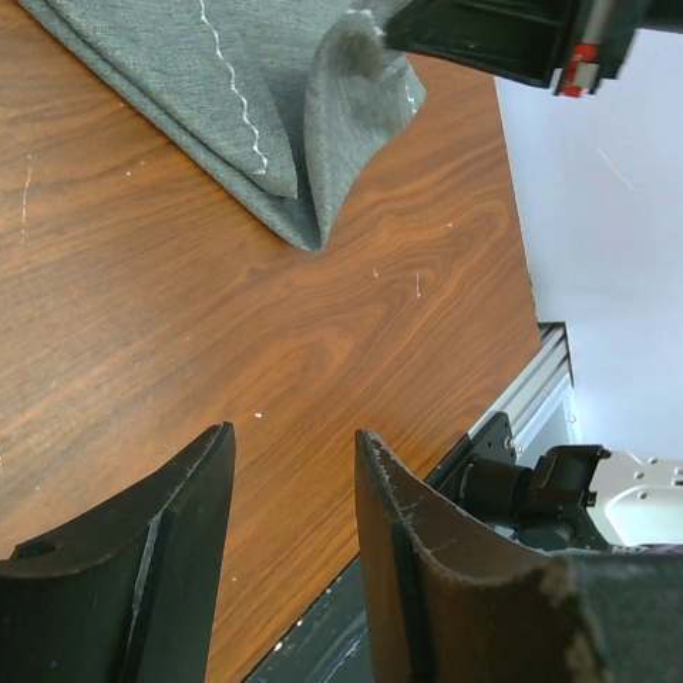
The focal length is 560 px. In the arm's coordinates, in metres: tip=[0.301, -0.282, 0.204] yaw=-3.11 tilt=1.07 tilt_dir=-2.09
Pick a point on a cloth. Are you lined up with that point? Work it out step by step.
Cloth: at (281, 93)
Going straight down, the gripper lands at: (46, 394)
Error right in the picture ≈ 0.150 m
Error up in the picture ≈ 0.203 m
Picture right, in the arm's axes = (cos(yaw), sin(yaw)) = (cos(-3.11), sin(-3.11)) = (-1.000, -0.032)
Picture up, in the arm's axes = (-sin(yaw), cos(yaw)) = (0.032, -1.000)
Move = error right × picture right + error up × picture up = 0.150 × (-1.000, -0.032) + 0.203 × (0.032, -1.000) = (-0.144, -0.208) m
New position = tip + move = (0.301, -0.282) + (-0.144, -0.208) = (0.157, -0.490) m
Length of the move = √((-0.144)² + (-0.208)²) = 0.253 m
Lined up (within 0.02 m)? 0.253 ≥ 0.02, so no
